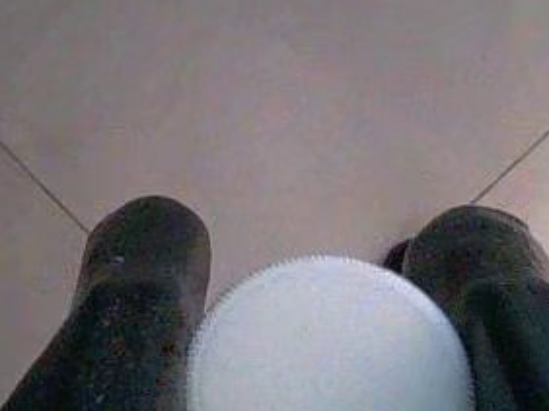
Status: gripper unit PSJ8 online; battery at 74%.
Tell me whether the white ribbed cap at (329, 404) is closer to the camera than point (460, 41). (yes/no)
yes
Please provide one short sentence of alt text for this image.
A round white object with a finely ridged edge lies between two dark gripper fingers above a tiled surface.
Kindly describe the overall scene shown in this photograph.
The view looks down on a plain, pinkish-beige surface with thin dark lines resembling tile joints. Two dark, rounded gripper fingers extend from the lower left and lower right. Between them, at the bottom edge, is a round white object with a finely ridged rim, partly cut off by the frame.
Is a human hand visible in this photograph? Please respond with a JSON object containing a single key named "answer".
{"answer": "no"}
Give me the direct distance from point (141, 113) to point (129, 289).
58.2 cm
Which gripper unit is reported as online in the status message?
Gripper unit PSJ8
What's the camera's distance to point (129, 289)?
7.5 cm
